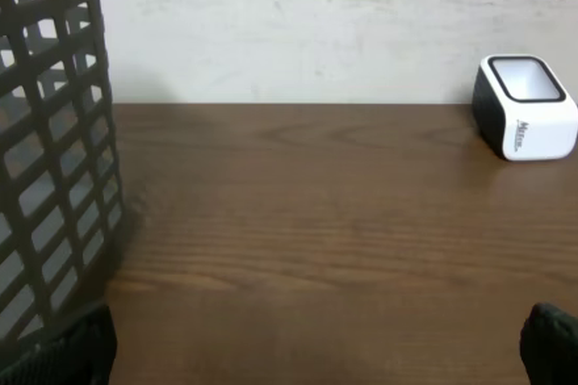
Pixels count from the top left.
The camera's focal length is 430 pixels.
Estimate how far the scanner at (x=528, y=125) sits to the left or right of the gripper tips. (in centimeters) 22.4 cm right.
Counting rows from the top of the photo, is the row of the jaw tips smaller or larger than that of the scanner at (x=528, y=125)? Larger.
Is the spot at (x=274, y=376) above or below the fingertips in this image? Below.
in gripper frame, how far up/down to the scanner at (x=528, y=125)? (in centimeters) 7.7 cm down.
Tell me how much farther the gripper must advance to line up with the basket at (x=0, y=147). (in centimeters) 10.1 cm.
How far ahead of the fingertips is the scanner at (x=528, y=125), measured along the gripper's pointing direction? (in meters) 0.356 m.
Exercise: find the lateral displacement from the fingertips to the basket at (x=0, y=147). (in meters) 0.139 m left.
